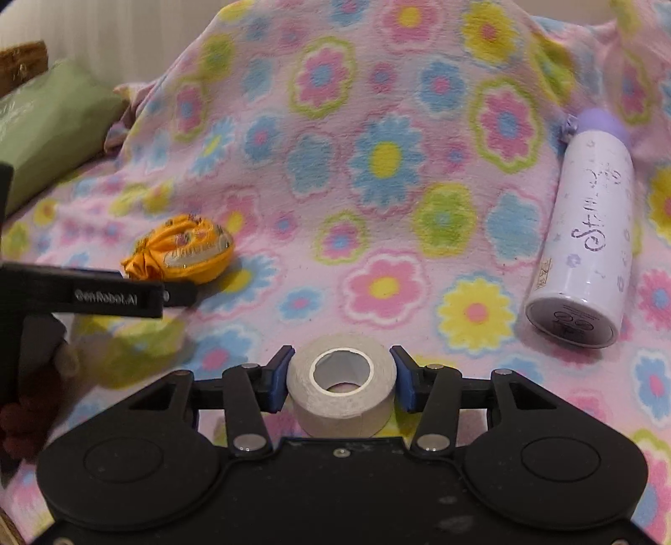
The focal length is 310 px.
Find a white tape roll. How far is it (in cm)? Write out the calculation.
Pixel: (331, 360)
Edge pixels: (287, 385), (394, 385)
Apparent size = 394 - 287 = 107 px
Actual size ≈ 4.0 cm
Distance from the camera = focal length * actual size / apparent size = 310 * 4.0 / 107 = 11.6 cm
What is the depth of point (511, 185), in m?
0.21
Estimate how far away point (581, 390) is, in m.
0.13
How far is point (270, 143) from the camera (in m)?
0.26
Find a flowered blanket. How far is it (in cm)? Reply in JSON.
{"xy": [376, 152], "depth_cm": 23.7}
